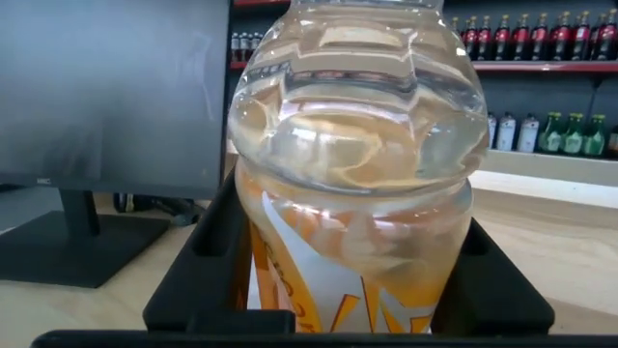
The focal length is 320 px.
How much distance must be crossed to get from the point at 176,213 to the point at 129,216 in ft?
0.29

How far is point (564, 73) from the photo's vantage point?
1.50 meters

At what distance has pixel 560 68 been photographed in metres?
1.35

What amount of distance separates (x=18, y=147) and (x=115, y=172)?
15.6cm

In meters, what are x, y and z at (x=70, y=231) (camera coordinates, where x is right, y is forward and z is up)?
(-0.372, 0.501, -0.091)

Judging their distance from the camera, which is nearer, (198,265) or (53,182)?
(198,265)

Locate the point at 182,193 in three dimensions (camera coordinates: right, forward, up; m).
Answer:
(-0.167, 0.429, -0.027)

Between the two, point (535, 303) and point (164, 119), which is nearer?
point (535, 303)

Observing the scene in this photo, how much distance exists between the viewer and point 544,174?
1.024ft

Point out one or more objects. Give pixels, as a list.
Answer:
- bottle (352, 145)

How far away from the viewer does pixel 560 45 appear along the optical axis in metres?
1.35

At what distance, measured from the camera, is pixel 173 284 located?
0.235 ft

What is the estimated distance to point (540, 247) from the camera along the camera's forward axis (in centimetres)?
40.5

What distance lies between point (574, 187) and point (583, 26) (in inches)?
59.86

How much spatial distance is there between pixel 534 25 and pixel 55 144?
1800mm

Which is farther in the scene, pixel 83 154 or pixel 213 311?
pixel 83 154

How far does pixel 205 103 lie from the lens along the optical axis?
420 millimetres

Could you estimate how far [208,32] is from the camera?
0.42 meters
